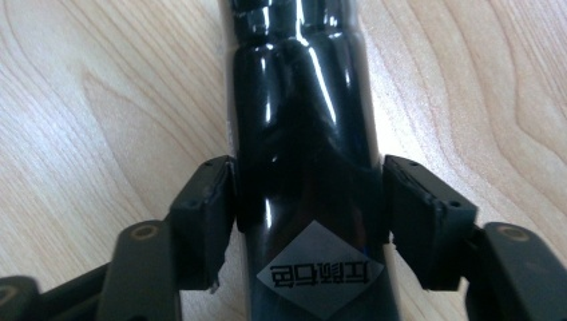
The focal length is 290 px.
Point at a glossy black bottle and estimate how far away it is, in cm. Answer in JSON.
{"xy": [304, 143], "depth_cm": 7.2}
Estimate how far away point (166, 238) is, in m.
0.062
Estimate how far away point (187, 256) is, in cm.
6.7
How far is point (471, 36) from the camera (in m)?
0.104
